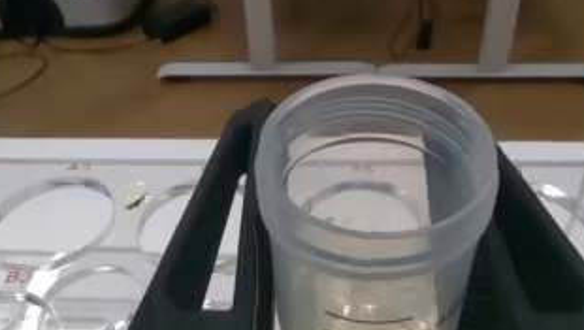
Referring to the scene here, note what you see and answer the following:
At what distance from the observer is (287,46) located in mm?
1796

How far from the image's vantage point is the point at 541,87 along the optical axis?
1563 millimetres

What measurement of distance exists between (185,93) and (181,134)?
0.616 ft

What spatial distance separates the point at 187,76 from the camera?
1.66 meters

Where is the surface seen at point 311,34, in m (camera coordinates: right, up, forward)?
(0.061, 0.395, 1.850)

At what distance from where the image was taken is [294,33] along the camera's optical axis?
1867 mm

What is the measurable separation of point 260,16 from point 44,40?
2.549 feet

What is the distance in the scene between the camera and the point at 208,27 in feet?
6.29

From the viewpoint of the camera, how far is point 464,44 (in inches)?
69.05

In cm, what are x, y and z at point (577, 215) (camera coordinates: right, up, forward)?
(6.8, -1.2, 14.4)

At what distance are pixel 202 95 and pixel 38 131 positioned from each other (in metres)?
0.42

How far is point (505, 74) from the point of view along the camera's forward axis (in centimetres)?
156.4

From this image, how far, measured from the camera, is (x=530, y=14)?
1871 mm

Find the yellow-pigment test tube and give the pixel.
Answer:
(372,261)
